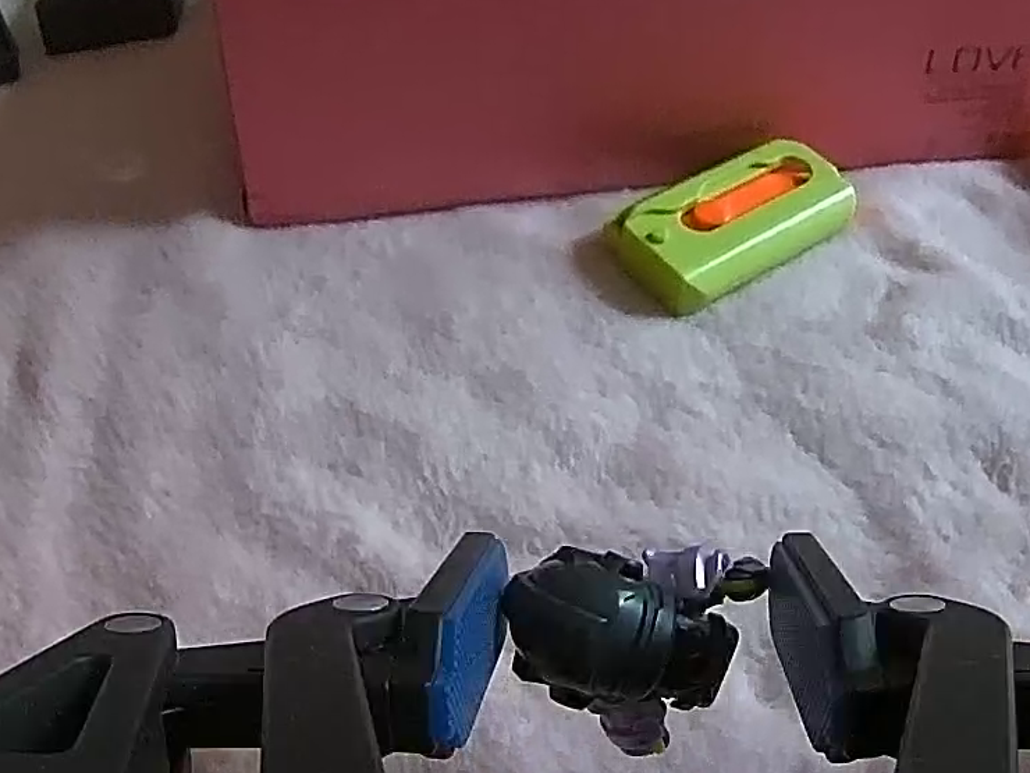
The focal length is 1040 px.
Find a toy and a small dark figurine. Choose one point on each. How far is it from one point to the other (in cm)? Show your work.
Toy: at (702, 238), depth ≈ 28.4 cm
Small dark figurine: at (624, 641), depth ≈ 13.3 cm
Difference in the image plane ≈ 6.6 cm
Depth difference = 28.4 − 13.3 = 15.1 cm
Total distance = √(difference in the image plane² + depth difference²) = √(6.6² + 15.1²) = 16.5 cm
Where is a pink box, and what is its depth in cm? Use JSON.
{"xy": [539, 56], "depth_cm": 28.1}
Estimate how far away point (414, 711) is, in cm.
10.0
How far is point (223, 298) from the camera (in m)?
0.270
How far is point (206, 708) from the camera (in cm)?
8.9
